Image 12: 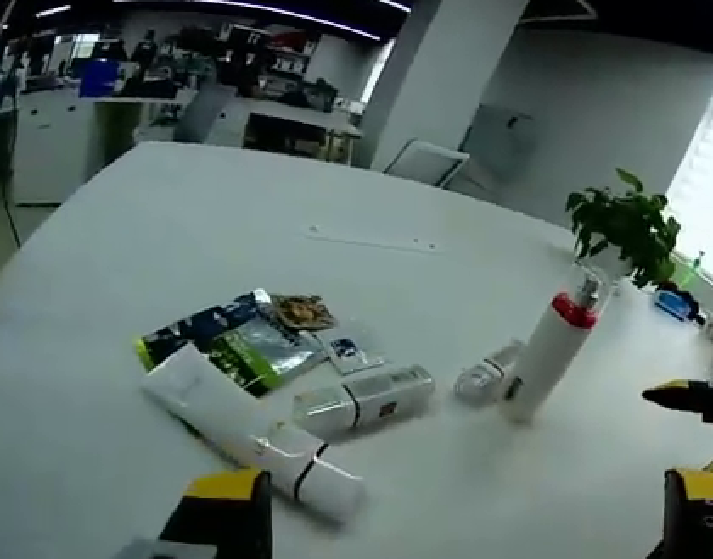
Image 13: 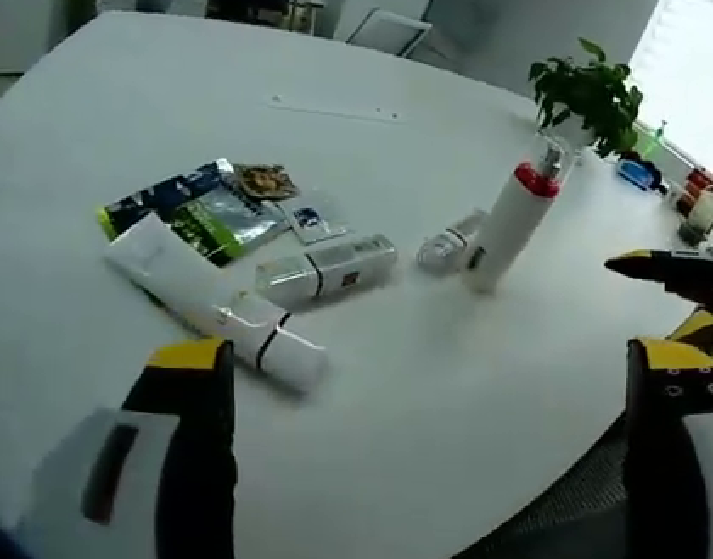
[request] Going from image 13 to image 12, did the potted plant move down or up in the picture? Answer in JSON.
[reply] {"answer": "down"}
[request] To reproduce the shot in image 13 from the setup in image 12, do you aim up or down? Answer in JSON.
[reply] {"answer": "down"}
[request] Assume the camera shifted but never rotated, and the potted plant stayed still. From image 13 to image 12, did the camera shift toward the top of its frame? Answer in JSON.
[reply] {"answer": "yes"}
